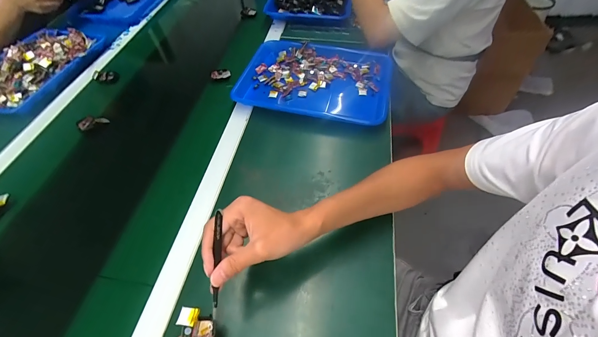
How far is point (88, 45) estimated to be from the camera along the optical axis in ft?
2.493

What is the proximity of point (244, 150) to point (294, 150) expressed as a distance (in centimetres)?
9.8

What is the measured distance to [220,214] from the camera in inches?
12.62

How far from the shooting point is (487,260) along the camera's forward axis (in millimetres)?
359

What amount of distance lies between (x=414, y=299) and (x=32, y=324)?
88.2 centimetres

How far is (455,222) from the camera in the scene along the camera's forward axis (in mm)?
1157

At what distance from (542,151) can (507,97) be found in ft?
4.943

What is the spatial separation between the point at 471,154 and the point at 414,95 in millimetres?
571

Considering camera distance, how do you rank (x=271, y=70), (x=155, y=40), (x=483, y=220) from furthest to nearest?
(x=155, y=40) → (x=483, y=220) → (x=271, y=70)

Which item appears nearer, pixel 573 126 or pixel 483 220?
pixel 573 126

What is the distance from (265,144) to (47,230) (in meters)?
0.628

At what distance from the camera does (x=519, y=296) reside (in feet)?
0.884

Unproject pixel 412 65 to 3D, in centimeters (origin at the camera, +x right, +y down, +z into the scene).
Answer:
(36.1, -32.6, 89.7)

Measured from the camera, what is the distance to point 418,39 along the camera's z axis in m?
0.725

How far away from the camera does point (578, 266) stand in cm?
21.8

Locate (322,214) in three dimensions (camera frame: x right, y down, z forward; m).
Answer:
(0.030, 0.058, 0.358)

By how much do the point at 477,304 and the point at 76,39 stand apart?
107.2 cm

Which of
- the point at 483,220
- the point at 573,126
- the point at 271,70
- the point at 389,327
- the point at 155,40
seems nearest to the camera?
the point at 573,126

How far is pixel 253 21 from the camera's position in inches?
34.54

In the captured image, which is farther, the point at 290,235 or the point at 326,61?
the point at 326,61

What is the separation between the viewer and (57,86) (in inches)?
26.59

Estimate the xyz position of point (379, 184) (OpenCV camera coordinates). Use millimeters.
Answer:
(113, 23, 400)

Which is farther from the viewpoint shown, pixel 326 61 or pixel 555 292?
pixel 326 61
